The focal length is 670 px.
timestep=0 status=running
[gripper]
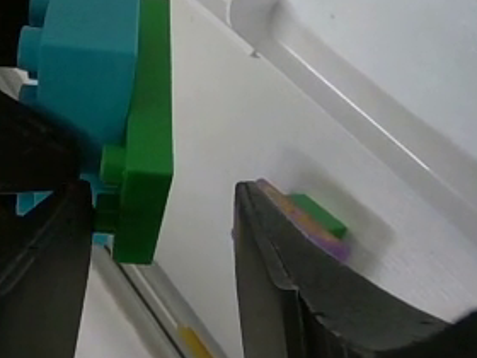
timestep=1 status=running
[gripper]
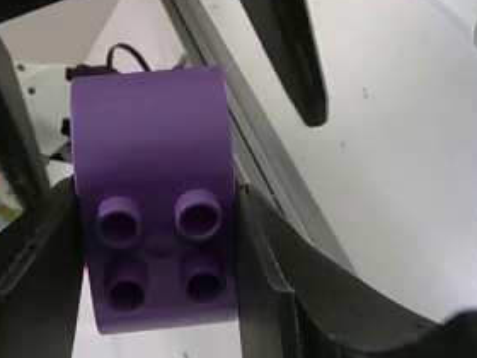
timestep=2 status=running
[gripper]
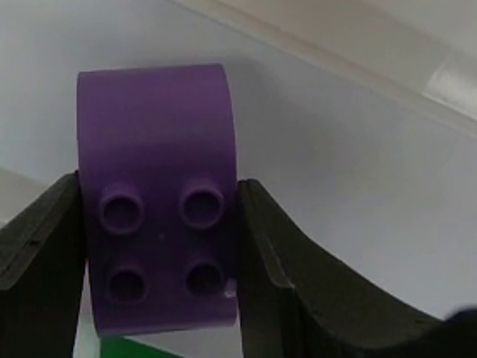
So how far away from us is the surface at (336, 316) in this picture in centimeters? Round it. 8 centimeters.
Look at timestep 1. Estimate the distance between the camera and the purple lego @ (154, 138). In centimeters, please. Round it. 13 centimeters.
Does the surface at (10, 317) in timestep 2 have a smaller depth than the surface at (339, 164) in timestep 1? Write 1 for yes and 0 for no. 1
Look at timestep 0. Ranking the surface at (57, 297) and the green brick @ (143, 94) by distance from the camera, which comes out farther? The green brick @ (143, 94).
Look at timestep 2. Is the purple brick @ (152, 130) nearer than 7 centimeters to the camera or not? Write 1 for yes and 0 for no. 0
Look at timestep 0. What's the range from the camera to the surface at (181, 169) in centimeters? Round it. 43 centimeters.
